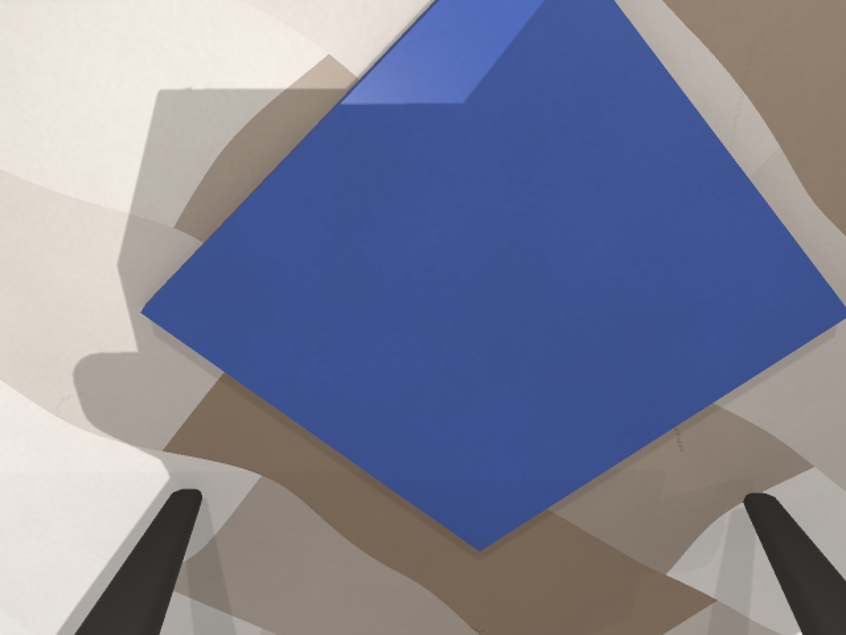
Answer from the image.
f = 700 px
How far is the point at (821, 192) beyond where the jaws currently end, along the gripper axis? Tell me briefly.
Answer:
About 0.006 meters along the axis.
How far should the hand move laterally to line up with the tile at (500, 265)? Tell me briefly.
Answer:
Looks like 0.002 meters to the right.
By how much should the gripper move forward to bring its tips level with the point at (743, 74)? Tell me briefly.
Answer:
0.006 meters from the fingertips.
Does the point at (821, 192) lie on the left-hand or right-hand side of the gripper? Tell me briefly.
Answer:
Hmm, right.
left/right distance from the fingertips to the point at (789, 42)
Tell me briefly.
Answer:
Approximately 0.037 meters to the right.
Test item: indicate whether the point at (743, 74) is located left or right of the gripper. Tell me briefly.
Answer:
Looks like right.
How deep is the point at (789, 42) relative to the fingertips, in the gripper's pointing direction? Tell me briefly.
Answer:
About 0.006 meters along the axis.
